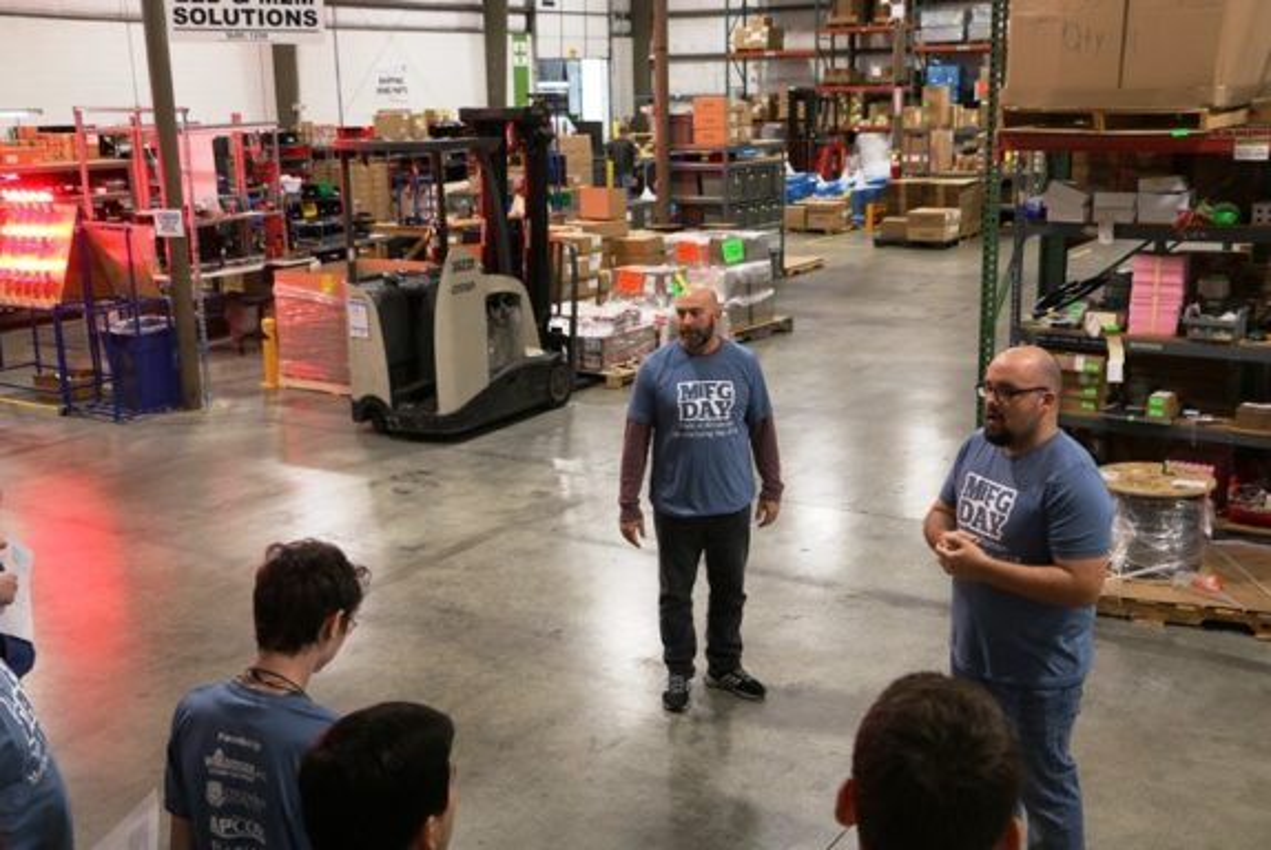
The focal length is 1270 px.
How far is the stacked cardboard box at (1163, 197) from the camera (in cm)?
677.0
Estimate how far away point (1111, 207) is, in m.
6.852
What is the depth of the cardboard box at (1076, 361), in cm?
707.4
